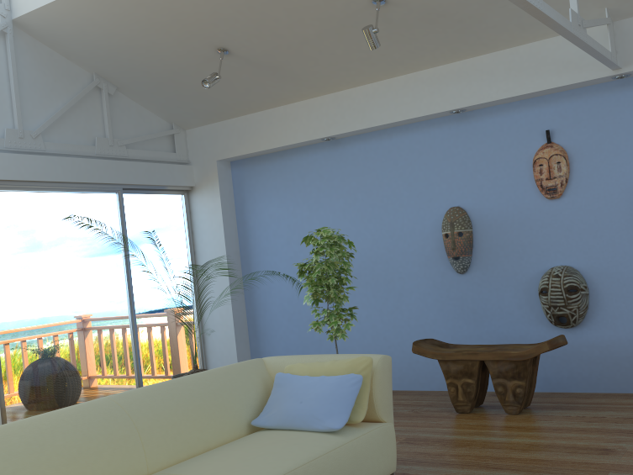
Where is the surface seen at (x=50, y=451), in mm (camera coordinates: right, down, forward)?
(-1030, 831, 2867)

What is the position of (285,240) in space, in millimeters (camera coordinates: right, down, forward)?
(-287, 32, 6877)

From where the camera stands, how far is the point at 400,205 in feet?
20.4

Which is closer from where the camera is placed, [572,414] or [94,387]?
[572,414]

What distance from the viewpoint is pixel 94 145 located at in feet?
20.9

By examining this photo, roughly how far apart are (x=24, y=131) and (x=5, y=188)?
1.61 ft

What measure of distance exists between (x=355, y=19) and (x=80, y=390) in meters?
3.57

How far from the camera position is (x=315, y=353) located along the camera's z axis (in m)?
6.73

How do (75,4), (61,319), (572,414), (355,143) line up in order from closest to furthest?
(572,414)
(75,4)
(61,319)
(355,143)

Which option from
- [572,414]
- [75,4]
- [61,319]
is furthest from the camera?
[61,319]

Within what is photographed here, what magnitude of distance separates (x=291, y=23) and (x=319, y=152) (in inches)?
56.7

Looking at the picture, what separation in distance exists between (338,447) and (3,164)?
359cm

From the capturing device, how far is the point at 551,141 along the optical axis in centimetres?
550

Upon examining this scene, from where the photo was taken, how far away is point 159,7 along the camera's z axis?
5.44 m

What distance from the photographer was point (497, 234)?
5.75m

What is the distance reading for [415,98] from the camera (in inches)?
232

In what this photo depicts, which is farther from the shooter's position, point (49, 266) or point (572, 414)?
point (49, 266)

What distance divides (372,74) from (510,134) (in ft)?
3.88

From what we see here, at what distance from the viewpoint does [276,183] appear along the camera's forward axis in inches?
272

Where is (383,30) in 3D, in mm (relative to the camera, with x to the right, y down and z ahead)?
(484, -1487, 5412)

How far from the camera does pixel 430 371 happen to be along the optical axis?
6101 millimetres

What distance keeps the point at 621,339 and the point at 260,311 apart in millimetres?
3246
